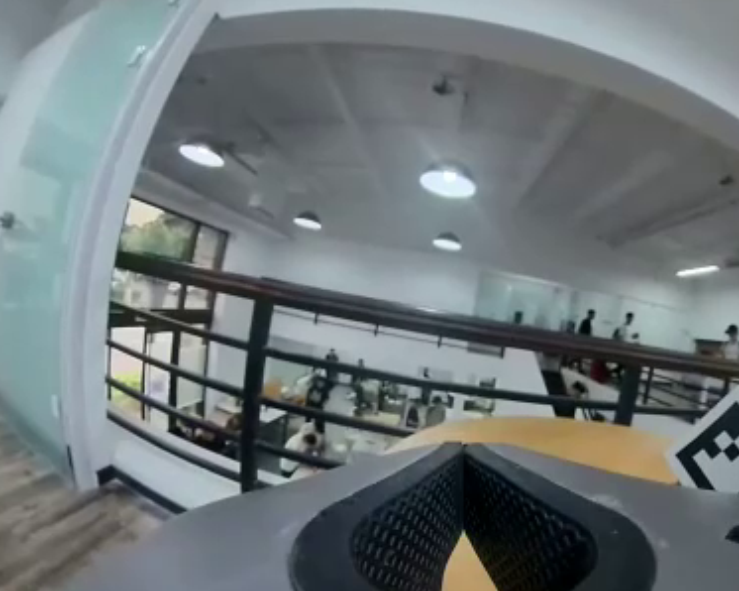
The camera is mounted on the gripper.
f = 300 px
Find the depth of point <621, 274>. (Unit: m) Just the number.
4.586
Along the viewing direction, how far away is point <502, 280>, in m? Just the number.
5.407
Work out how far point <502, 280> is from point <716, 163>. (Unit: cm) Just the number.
405.0
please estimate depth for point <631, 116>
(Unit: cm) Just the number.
210.0
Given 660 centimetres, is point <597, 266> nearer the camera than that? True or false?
True
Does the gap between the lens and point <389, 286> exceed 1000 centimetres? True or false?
False
